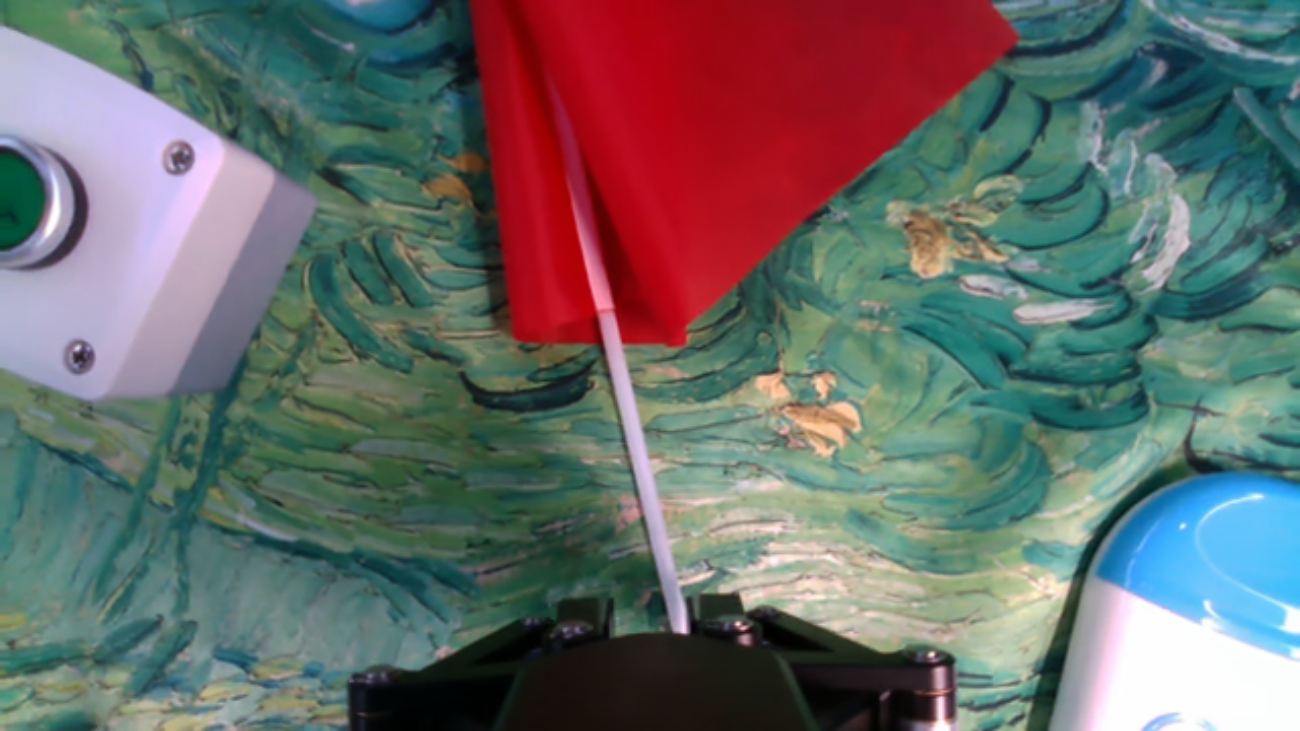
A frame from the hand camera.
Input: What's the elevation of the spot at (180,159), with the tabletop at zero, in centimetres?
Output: It's 7.1 cm up.
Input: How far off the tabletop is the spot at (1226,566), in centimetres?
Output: It's 1.9 cm up.
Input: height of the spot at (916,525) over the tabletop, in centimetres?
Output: It's 0.0 cm up.
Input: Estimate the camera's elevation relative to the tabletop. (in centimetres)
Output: It's 29.8 cm up.
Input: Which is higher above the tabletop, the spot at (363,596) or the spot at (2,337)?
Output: It's the spot at (2,337).
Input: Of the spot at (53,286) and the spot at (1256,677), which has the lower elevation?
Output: The spot at (1256,677) is lower.
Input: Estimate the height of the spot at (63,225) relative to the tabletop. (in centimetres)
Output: Its height is 8.0 cm.
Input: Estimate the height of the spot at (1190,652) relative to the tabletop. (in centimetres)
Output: Its height is 2.3 cm.
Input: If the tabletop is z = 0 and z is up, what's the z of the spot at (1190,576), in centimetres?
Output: Its height is 1.9 cm.
